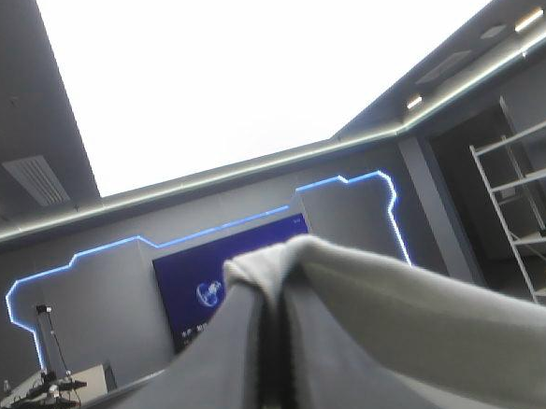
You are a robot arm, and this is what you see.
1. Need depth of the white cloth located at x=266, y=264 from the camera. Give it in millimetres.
113 mm from the camera.
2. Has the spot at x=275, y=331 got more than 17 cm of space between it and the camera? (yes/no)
No
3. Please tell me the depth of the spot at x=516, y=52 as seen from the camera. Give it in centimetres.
404.1 cm, roughly.
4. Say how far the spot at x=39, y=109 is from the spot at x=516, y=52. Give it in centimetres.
I get 383.5 cm.
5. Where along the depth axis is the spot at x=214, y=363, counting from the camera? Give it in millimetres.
The camera is 75 mm from the spot at x=214, y=363.
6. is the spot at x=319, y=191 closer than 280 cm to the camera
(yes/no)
No
